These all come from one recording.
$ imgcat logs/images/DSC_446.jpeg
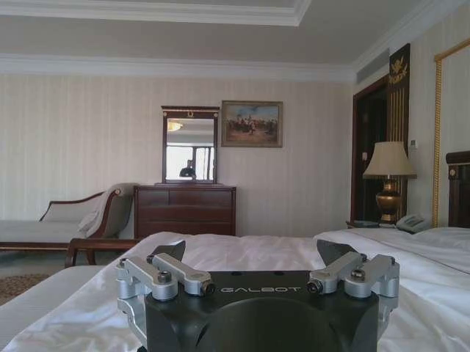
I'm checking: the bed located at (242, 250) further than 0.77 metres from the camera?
yes
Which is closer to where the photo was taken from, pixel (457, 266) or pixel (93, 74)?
pixel (457, 266)
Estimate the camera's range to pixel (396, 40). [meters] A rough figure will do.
2.8 metres
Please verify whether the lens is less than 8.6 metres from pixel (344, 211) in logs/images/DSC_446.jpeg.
yes
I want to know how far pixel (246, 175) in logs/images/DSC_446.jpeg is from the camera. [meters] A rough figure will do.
3.6 metres
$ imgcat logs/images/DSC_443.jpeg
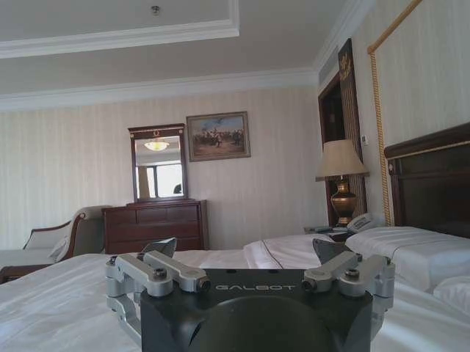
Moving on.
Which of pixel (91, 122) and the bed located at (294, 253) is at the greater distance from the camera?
pixel (91, 122)
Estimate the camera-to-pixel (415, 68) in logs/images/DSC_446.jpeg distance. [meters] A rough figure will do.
2.5 metres
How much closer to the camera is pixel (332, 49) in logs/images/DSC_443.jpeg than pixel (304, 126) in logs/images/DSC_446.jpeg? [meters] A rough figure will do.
0.7 metres
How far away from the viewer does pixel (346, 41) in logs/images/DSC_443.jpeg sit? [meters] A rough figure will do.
2.5 metres
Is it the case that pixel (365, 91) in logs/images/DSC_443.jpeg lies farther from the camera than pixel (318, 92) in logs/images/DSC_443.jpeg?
no
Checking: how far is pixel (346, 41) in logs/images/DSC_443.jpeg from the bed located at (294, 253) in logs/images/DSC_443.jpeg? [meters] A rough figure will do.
2.2 metres
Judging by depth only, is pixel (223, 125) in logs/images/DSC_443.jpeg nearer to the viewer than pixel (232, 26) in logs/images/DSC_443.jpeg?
no
